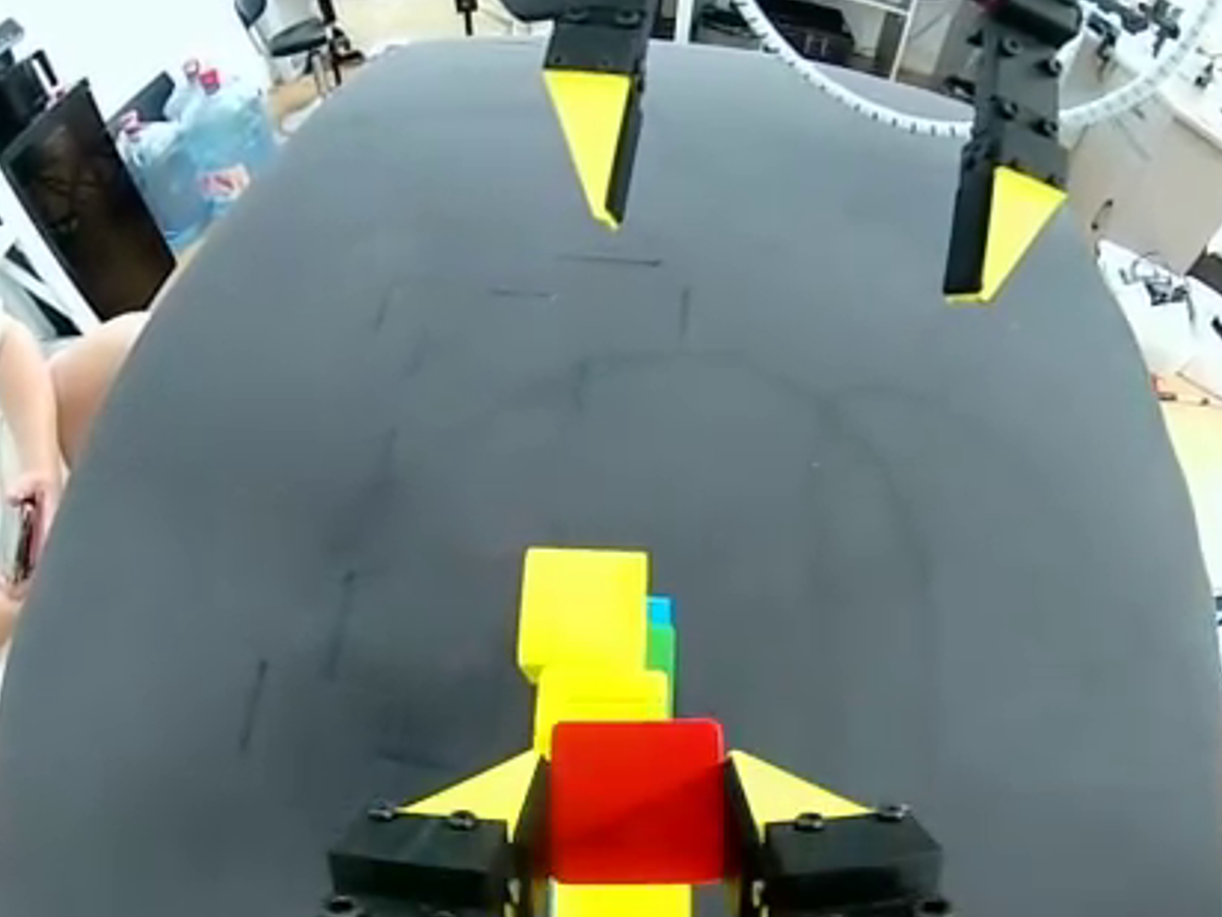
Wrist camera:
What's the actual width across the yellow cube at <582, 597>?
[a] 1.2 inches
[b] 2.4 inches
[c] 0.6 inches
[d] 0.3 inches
a
